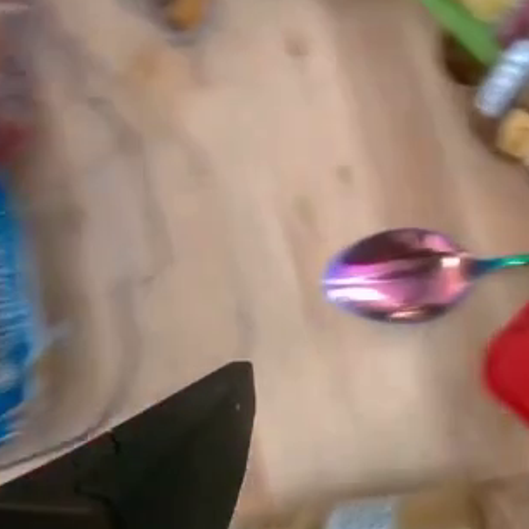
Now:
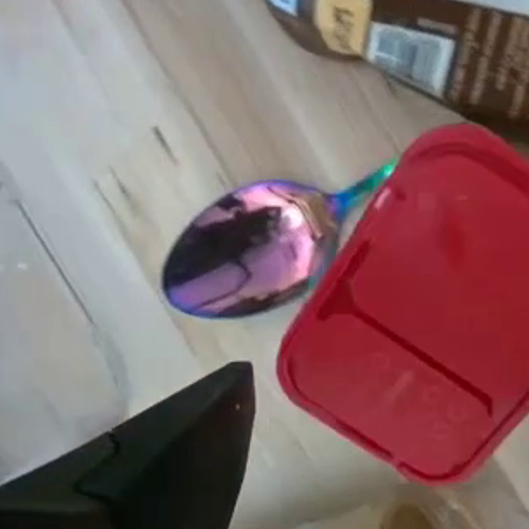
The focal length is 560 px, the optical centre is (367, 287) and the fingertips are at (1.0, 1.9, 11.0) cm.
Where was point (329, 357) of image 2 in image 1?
[524, 358]
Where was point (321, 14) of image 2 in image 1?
[509, 125]
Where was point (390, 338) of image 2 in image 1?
out of view
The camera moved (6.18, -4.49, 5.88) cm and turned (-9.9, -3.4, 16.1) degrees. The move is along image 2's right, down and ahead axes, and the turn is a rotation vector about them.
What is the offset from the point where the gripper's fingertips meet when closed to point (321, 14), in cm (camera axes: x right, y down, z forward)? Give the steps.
Match in image 1: (509, 125)
Lens distortion: small
Without the rotation = (509, 125) rotated by (9.9, 3.4, -16.1) degrees = (487, -31)
Parallax in x = 487 - 321 = 166 px
Pixels from centre = 487 - 367 = 120 px
Depth = (focal length * move right - pixels from centre * move ahead) / parallax = (560 * 6.18 - 120 * 5.88) / 166 = (3460.8 - 705.6) / 166 = 2755.2 / 166 = 16.6 cm
Right of the camera = (x - centre x) * depth / focal length = (321 - 367) * 16.6 / 560 = -1.4 cm
Down from the camera = (y - centre y) * depth / focal length = (14 - 287) * 16.6 / 560 = -8.1 cm
From the fingertips = (right, down, depth) - fingertips = (-1.4, -8.1, 16.6) - (1.0, 1.9, 11.0) = (-2.4, -10.0, 5.6) cm
Is that point where the fingertips would close? no
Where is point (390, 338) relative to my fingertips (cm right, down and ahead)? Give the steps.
Match in image 1: out of view, so can't triangulate
Depth by eye ~ 10.8 cm
Right of the camera = (x - centre x) * depth / focal length = (390 - 367) * 10.8 / 560 = 0.4 cm
Down from the camera = (y - centre y) * depth / focal length = (338 - 287) * 10.8 / 560 = 1.0 cm
From the fingertips = (right, down, depth) - fingertips = (0.4, 1.0, 10.8) - (1.0, 1.9, 11.0) = (-0.6, -0.9, -0.2) cm
Is that point where the fingertips would close? yes
